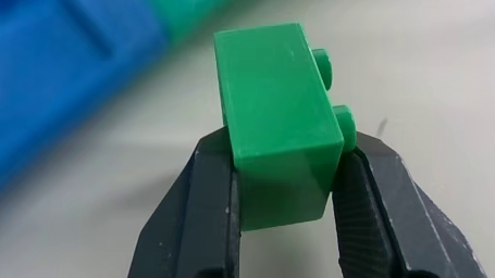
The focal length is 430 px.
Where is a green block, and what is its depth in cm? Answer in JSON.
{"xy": [291, 139], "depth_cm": 7.5}
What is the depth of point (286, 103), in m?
0.080
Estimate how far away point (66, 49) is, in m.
0.110
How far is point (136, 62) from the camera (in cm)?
12.0
